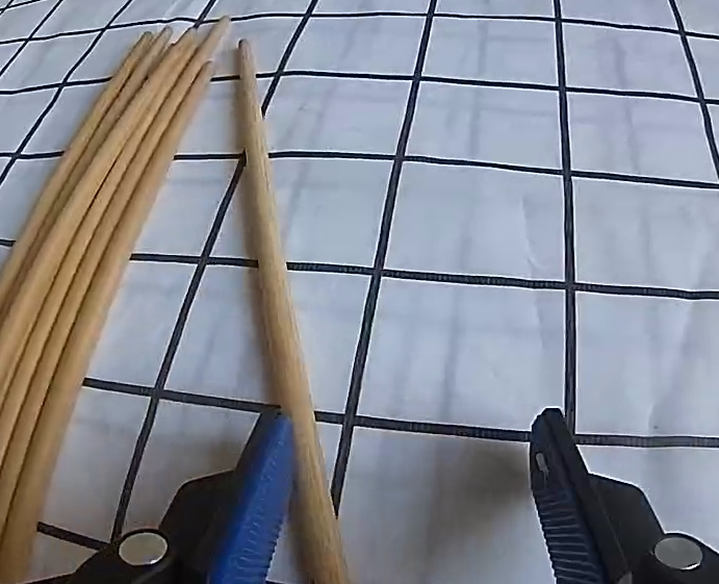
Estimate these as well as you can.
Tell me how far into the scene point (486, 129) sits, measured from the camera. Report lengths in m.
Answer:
0.18 metres.
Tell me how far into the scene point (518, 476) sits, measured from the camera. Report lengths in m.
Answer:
0.12 metres.
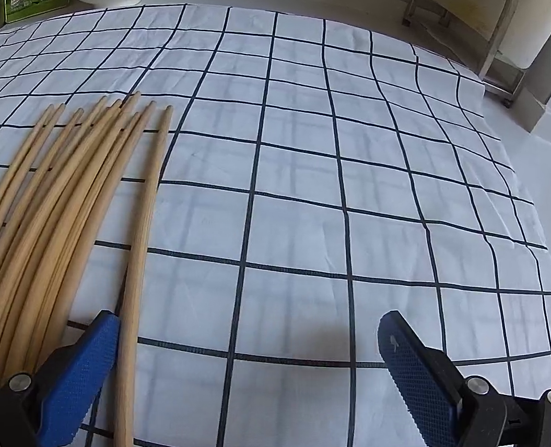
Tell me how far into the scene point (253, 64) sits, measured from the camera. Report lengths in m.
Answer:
0.23 metres.
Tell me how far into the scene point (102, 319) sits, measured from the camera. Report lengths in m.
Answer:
0.09 metres.
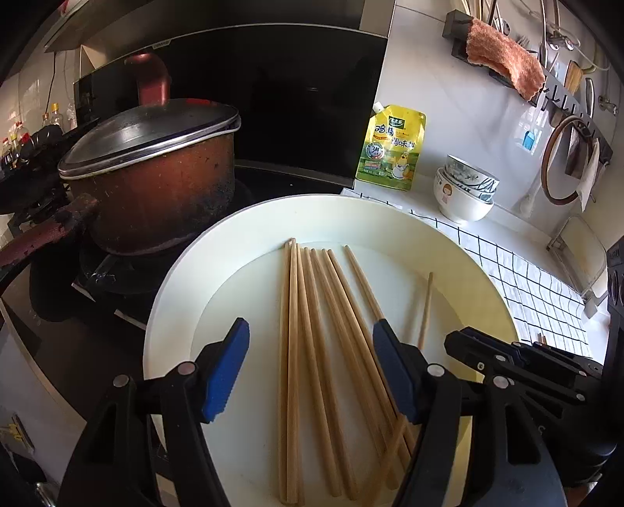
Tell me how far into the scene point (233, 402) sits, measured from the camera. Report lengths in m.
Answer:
0.14 metres.
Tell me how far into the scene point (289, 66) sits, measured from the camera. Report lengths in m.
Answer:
0.30 metres.
